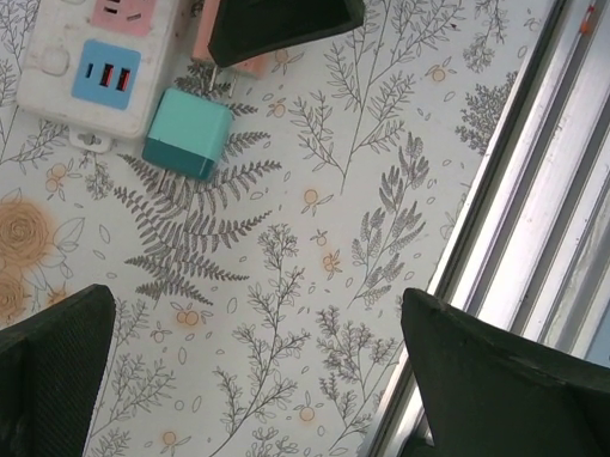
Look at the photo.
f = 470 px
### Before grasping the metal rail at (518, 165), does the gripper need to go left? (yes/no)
No.

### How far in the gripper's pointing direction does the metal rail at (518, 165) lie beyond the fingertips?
Approx. 13.7 cm.

